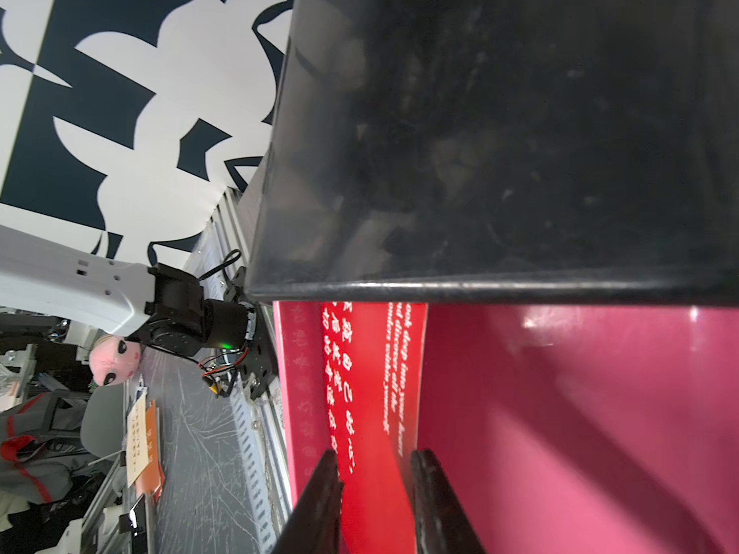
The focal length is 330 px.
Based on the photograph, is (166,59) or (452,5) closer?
(452,5)

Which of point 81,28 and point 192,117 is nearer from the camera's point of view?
point 81,28

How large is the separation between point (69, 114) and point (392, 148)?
0.633 meters

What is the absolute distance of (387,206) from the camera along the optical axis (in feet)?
0.281

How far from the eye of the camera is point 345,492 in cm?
10.3

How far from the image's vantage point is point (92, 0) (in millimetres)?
439

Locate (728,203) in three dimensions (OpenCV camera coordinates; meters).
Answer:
(0.047, -0.009, 0.041)

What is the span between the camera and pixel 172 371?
66.7 centimetres

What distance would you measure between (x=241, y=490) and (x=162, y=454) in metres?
0.278

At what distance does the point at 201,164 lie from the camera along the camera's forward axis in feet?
2.041

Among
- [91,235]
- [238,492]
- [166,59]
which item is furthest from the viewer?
[91,235]

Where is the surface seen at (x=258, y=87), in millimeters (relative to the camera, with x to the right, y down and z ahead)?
(-187, -300, 575)

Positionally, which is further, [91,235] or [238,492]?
[91,235]

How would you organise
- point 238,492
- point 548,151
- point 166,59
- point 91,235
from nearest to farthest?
1. point 548,151
2. point 238,492
3. point 166,59
4. point 91,235

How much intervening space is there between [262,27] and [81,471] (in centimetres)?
206.4

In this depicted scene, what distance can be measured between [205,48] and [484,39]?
23.00 inches

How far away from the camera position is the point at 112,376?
29.14 inches

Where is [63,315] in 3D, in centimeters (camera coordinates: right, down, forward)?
(-29.6, 3.5, 33.9)

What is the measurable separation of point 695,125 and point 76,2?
64.4cm

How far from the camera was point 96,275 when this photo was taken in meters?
0.343

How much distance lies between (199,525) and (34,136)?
1.878 feet

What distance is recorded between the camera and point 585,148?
54 millimetres

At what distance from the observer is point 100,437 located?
1.042m
